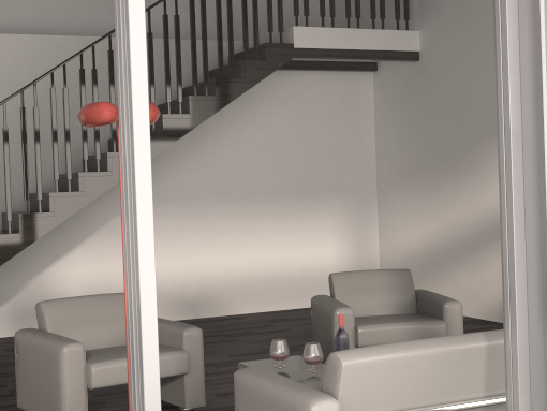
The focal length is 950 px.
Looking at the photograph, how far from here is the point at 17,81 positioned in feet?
31.0

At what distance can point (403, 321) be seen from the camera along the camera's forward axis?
6.67 metres

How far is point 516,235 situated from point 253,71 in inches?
236

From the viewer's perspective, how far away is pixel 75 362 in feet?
18.0

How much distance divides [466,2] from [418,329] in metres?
4.12

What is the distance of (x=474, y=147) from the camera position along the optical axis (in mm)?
9416

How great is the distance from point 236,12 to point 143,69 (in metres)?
8.69

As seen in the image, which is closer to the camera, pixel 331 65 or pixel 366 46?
pixel 366 46

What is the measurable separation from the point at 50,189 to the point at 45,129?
607 mm

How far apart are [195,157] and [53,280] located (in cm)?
199

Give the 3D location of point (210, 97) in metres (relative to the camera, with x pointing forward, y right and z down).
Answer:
(9.23, -0.61, -1.05)

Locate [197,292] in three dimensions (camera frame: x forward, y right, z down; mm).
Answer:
(10245, -815, 937)

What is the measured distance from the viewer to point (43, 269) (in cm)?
956

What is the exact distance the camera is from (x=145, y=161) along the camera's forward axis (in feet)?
9.92

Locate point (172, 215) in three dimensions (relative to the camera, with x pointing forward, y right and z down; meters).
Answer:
(10.12, -1.08, 0.10)

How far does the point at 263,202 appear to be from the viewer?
10.6 m

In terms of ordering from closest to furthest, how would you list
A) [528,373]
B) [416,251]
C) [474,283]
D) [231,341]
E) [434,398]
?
1. [528,373]
2. [434,398]
3. [231,341]
4. [474,283]
5. [416,251]

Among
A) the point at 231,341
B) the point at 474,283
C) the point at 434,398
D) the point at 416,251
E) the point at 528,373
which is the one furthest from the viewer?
the point at 416,251

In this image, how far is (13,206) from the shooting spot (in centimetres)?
944

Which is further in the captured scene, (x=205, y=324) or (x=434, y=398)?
(x=205, y=324)

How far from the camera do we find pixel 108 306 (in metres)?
6.34

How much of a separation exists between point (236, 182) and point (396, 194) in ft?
6.02

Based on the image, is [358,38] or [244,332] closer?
[244,332]
